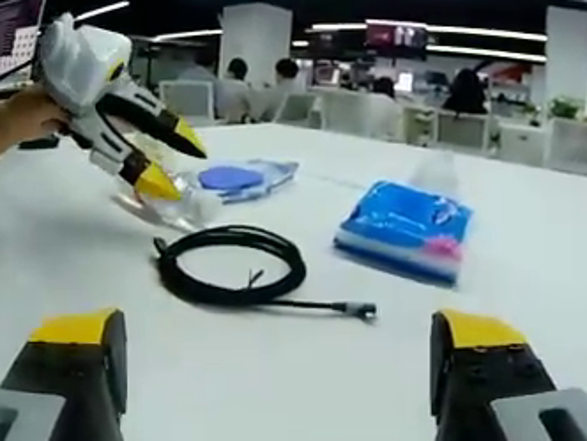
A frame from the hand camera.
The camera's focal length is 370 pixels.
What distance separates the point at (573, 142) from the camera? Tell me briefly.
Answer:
The depth of the point at (573, 142) is 8 feet.
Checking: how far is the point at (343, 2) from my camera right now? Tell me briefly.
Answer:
The camera sees the point at (343, 2) at a depth of 15 feet.
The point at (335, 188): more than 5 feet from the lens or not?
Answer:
no
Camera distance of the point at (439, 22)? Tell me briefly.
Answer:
The point at (439, 22) lies at roughly 14 feet from the camera.
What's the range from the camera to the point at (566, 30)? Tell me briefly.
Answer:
Along the camera's viewing axis, the point at (566, 30) is 12 feet out.
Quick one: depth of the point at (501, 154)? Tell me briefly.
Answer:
From the viewpoint of this photo, the point at (501, 154) is 9 feet away.
